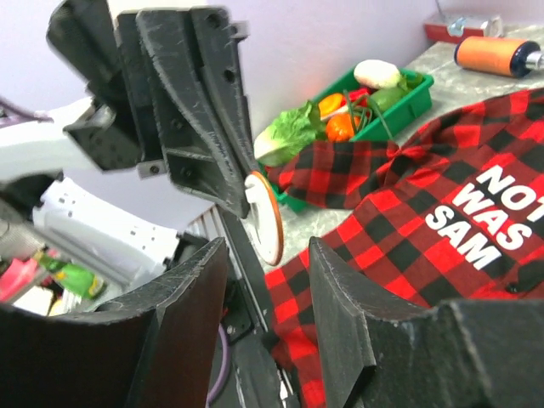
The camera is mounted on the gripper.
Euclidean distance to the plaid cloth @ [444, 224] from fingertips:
0.38 meters
